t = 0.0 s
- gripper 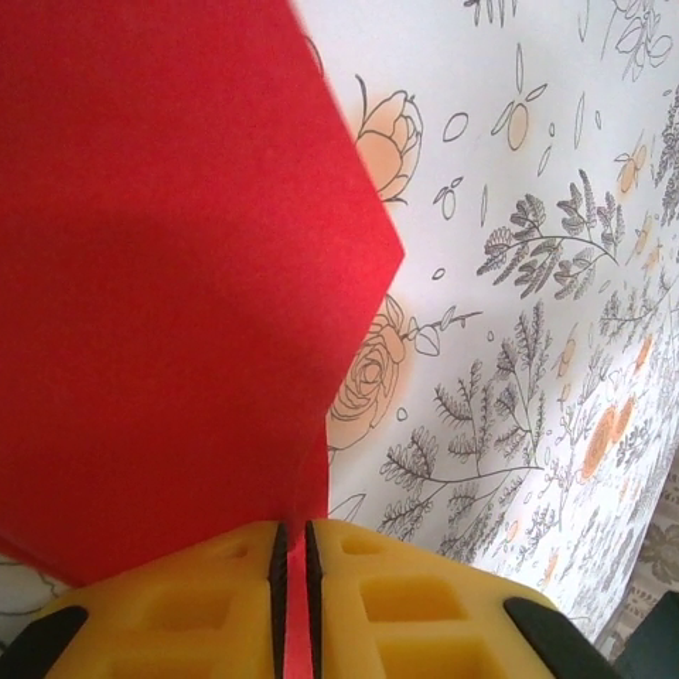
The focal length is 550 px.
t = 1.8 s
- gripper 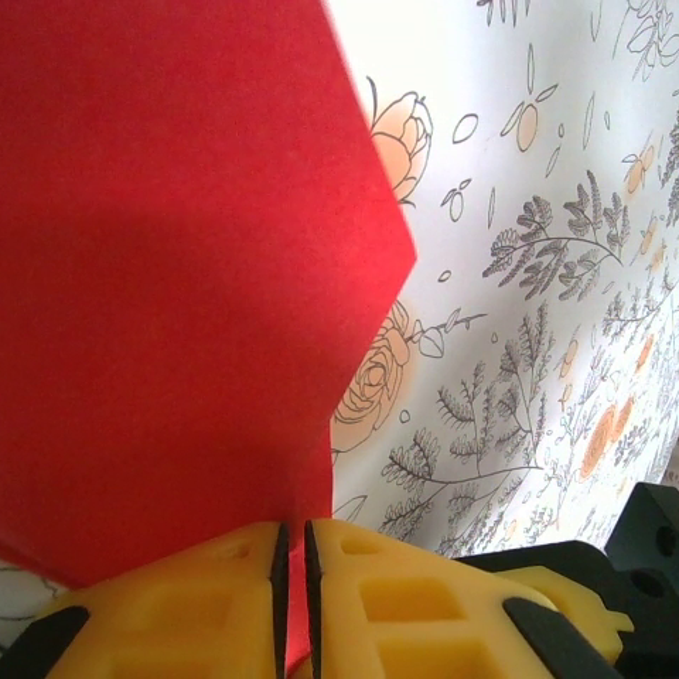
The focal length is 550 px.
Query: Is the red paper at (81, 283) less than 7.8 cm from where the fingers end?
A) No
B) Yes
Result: B
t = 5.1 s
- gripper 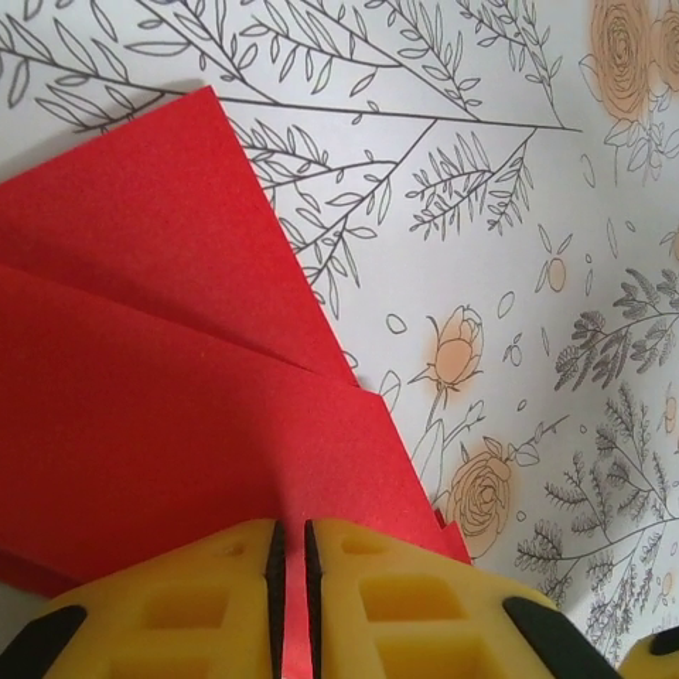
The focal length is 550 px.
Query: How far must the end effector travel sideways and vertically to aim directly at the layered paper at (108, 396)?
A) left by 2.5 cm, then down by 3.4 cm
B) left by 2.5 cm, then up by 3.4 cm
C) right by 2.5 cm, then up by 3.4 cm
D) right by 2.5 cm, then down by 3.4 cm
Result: B
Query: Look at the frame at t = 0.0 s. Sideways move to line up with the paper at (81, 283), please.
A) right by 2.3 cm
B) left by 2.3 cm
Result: B
